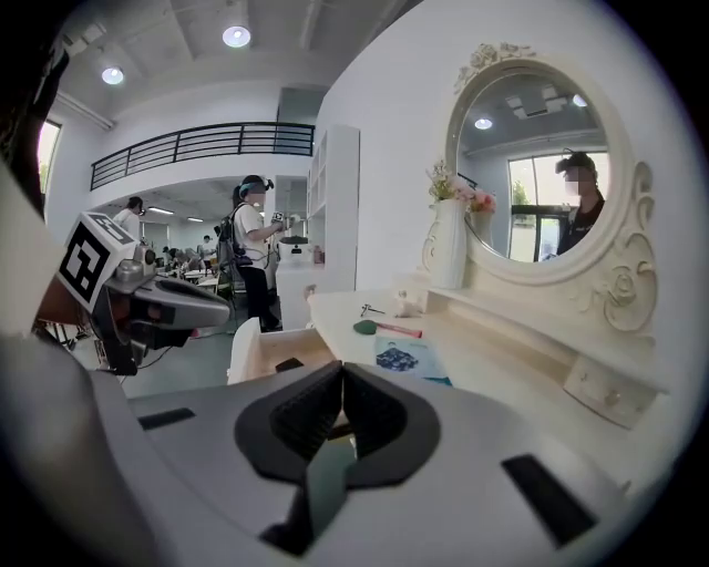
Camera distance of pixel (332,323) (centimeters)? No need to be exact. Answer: 42cm.
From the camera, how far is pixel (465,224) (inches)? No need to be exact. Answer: 16in.
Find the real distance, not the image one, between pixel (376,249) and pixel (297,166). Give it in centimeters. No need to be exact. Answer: 298cm.
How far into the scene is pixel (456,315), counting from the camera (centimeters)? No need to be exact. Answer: 46cm.
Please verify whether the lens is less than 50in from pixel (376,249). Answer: Yep.
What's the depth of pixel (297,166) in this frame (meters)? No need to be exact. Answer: 2.80m.
